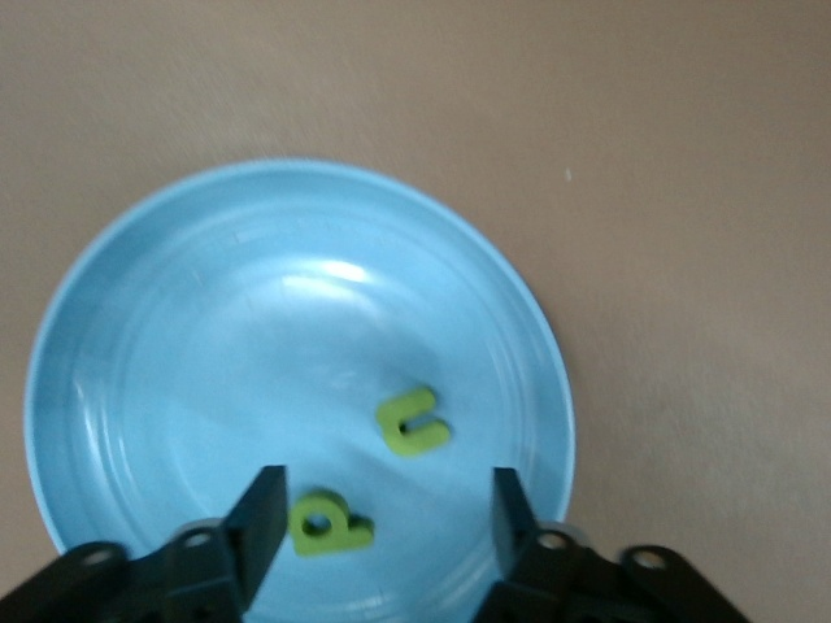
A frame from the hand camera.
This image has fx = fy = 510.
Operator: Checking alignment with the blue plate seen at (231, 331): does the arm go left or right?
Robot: Left
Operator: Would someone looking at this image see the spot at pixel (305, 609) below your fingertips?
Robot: Yes
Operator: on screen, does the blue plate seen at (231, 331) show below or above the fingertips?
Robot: Above
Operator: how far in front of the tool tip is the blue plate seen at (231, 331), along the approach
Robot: 3.7 centimeters
